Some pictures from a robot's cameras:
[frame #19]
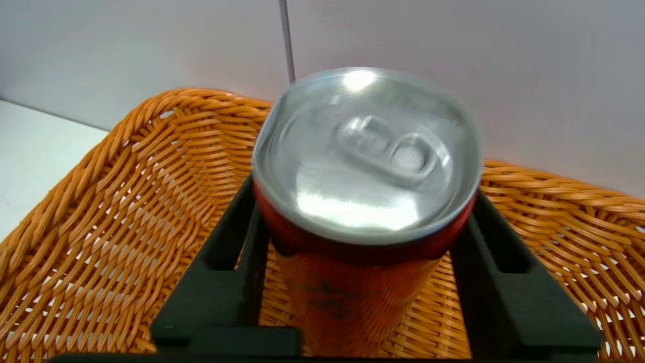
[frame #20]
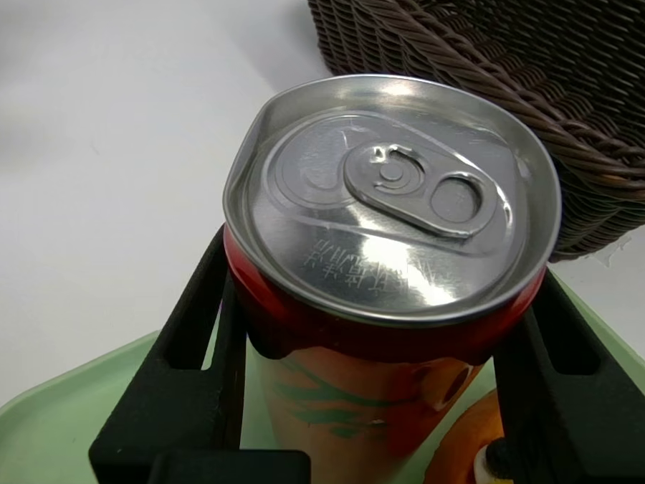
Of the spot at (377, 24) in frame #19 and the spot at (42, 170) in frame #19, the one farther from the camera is the spot at (42, 170) in frame #19.
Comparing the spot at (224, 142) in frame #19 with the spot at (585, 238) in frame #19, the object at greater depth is the spot at (224, 142) in frame #19.
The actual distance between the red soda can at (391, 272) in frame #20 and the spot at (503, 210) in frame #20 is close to 29 millimetres.
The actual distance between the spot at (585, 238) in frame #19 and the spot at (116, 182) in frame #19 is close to 253 millimetres.
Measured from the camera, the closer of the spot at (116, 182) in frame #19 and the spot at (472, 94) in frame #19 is the spot at (472, 94) in frame #19.
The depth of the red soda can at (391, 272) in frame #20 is 82 millimetres.
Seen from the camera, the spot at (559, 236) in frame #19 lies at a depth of 174 millimetres.
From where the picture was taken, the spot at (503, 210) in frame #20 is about 93 millimetres away.
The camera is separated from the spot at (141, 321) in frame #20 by 221 millimetres.
